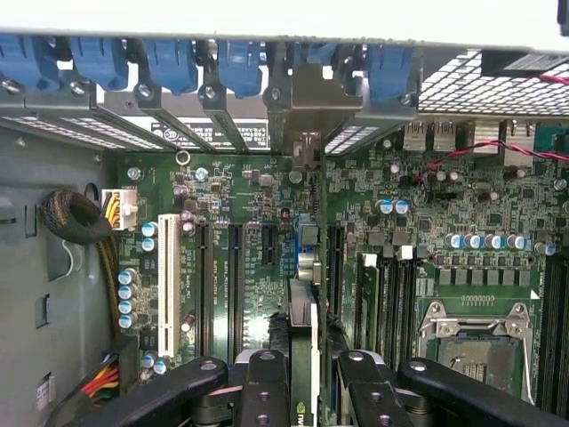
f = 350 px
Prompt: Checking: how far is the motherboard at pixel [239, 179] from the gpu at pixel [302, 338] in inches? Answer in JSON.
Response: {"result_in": 4.6}

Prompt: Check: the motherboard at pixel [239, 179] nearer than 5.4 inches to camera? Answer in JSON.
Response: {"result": false}

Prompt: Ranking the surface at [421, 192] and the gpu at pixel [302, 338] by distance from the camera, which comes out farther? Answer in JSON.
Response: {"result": "surface at [421, 192]"}

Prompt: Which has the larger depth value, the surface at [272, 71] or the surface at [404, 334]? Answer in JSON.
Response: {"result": "surface at [404, 334]"}

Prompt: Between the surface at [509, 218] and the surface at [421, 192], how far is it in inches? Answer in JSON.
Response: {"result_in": 2.4}

